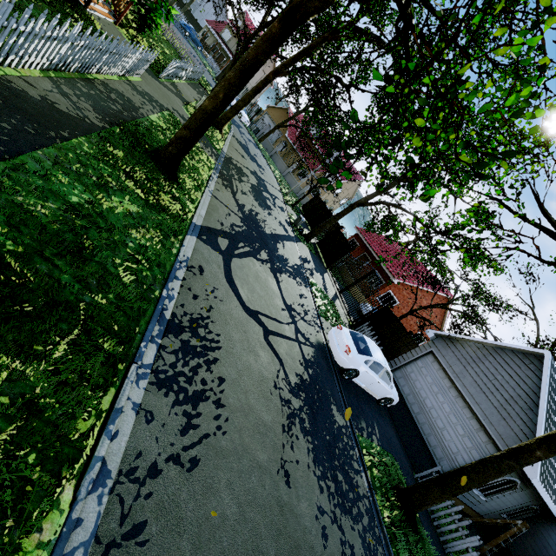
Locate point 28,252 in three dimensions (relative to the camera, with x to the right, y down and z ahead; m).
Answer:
(-3.05, -0.31, 3.39)

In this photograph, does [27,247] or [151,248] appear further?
[151,248]

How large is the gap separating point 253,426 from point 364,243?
2756cm

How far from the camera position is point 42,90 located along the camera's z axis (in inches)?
211

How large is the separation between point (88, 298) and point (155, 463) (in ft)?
7.41

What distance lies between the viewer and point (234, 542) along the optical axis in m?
3.51

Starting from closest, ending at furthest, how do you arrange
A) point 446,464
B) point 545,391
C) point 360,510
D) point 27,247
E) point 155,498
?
point 155,498
point 27,247
point 360,510
point 545,391
point 446,464

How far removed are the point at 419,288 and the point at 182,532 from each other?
25.5m

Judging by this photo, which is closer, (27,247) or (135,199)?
(27,247)

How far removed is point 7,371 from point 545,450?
414 inches

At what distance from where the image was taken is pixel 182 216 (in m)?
7.36

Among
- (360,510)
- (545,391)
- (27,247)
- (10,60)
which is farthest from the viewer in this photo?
(545,391)

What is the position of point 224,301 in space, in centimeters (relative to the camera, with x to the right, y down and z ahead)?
(-128, 55, 668)

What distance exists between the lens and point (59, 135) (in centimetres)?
503

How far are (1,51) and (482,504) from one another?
67.9 feet

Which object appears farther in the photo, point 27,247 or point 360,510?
point 360,510

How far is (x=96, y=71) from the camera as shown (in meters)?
7.75

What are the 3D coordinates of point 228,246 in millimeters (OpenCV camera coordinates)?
(-1575, -1000, 8766)

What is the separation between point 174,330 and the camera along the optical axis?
479 centimetres

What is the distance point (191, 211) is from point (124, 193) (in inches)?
95.9

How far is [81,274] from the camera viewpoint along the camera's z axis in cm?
384

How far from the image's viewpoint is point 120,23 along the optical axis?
1287cm

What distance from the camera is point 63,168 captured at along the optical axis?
467 cm
